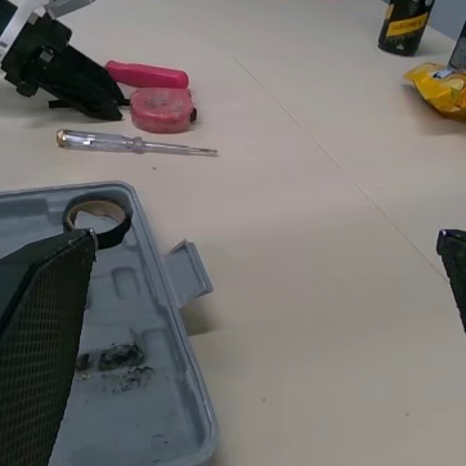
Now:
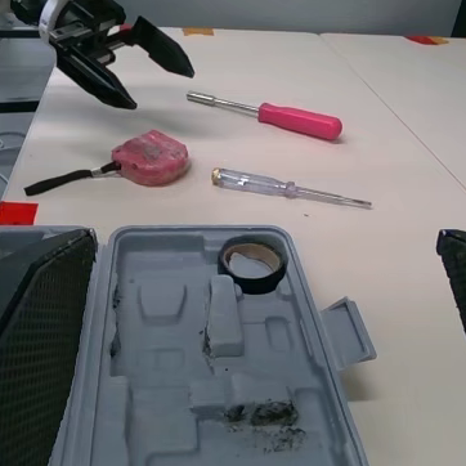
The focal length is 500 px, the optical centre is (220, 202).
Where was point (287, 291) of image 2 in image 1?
[133, 242]
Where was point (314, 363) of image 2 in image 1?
[158, 305]
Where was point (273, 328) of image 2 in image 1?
[120, 279]
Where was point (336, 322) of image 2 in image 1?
[177, 264]
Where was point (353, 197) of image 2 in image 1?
[199, 147]
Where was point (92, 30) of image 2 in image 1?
moved
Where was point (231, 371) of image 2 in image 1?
hidden
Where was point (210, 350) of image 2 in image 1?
hidden
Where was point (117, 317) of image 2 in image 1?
out of view
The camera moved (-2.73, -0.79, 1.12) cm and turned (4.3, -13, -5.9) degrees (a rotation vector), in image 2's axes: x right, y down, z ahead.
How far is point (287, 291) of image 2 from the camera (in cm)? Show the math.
Same point in image 1: (133, 242)
Lens distortion: small
With the camera's turn undone = (133, 242) rotated by (-4.3, 13, 5.9) degrees = (241, 276)
Shift in x = 241 − 287 = -46 px
Pixels from centre = 241 − 220 = 21 px
Depth = (focal length × move right − pixels from centre × move ahead) ÷ shift = (500 × (-2.73) − 21 × 1.12) ÷ (-46) = (-1365 − 23.52) ÷ (-46) = -1388.52 ÷ (-46) = 30.2 cm
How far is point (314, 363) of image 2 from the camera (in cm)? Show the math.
Same point in image 1: (158, 305)
Lens distortion: small
With the camera's turn undone = (158, 305) rotated by (-4.3, 13, 5.9) degrees = (259, 343)
Shift in x = 259 − 314 = -55 px
Pixels from centre = 259 − 220 = 39 px
Depth = (focal length × move right − pixels from centre × move ahead) ÷ shift = (500 × (-2.73) − 39 × 1.12) ÷ (-55) = (-1365 − 43.68) ÷ (-55) = -1408.68 ÷ (-55) = 25.6 cm
